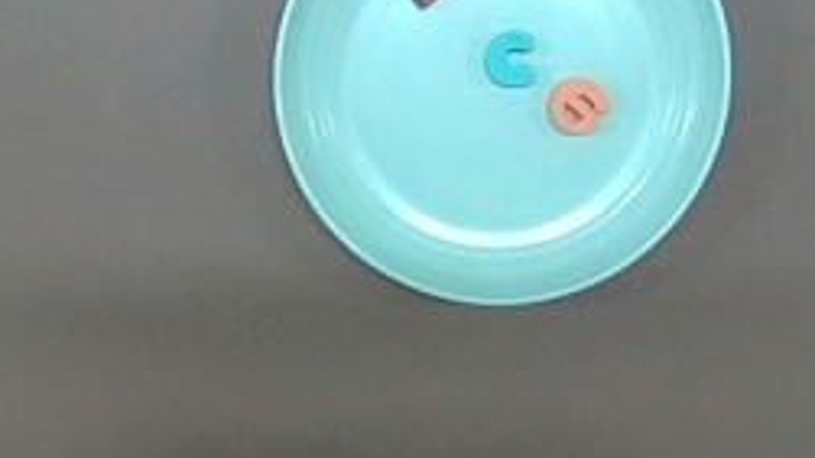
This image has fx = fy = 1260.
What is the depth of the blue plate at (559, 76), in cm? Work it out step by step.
Actual size ≈ 19.6 cm
Endpoints: (274, 76), (728, 76)
Size in pixels = 728 - 274 = 454 px
Depth = focal length * actual size / size in pixels = 1260 * 19.6 / 454 = 54.4 cm
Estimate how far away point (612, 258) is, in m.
0.561
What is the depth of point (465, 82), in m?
0.562
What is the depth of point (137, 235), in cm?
58.4
